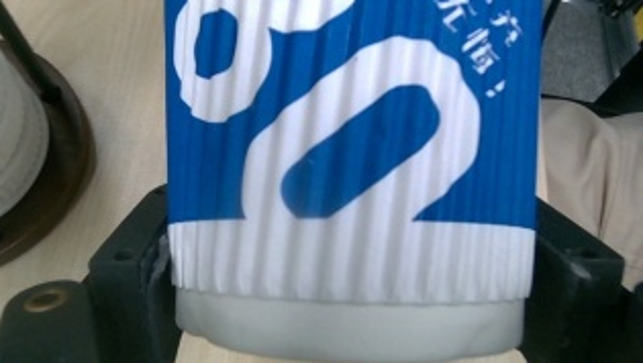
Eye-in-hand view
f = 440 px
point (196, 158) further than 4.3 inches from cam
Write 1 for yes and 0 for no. 0
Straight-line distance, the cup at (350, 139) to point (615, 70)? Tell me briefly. Approximately 54.9 inches.
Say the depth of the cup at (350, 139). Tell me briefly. About 2.3 inches from the camera.
